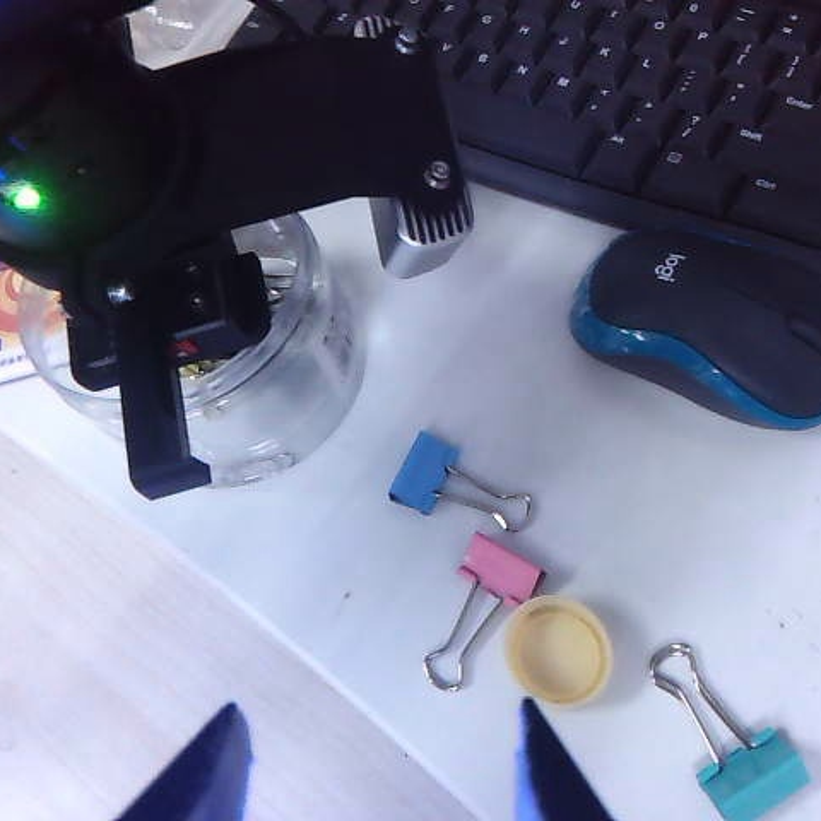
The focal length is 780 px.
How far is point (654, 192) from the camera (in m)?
0.296
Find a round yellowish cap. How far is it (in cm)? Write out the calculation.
Pixel: (558, 649)
Edge pixels: (505, 649), (611, 649)
Span in pixels = 611 - 505 = 106 px
True span ≈ 3.2 cm
Depth = focal length · true span / span in pixels = 780 · 3.2 / 106 = 23.5 cm
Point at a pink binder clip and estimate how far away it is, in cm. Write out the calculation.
Pixel: (493, 568)
Edge pixels: (442, 690), (510, 552)
Span in pixels = √((510 - 442)² + (690 - 552)²) = 154 px
True span ≈ 4.8 cm
Depth = focal length · true span / span in pixels = 780 · 4.8 / 154 = 24.3 cm
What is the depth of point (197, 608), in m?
0.333
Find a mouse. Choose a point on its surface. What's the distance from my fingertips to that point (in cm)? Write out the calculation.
Where the fingertips would meet: pixel (387, 710), depth ≈ 9.6 cm
Mouse: pixel (729, 324), depth ≈ 25.0 cm
Ahead = object depth - fingertip depth = 25.0 - 9.6 = 15.4 cm
Right of the fingertips ≈ 9.5 cm
Down from the fingertips ≈ -6.4 cm
Straight-line distance = √(ahead² + right² + down²) = √(15.4² + 9.5² + (-6.4)²) = 19.2 cm
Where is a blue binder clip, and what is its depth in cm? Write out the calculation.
Pixel: (428, 466)
Edge pixels: (404, 463), (524, 525)
Span in pixels = √((524 - 404)² + (525 - 463)²) = 135 px
True span ≈ 4.7 cm
Depth = focal length · true span / span in pixels = 780 · 4.7 / 135 = 27.2 cm
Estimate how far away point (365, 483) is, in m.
0.282
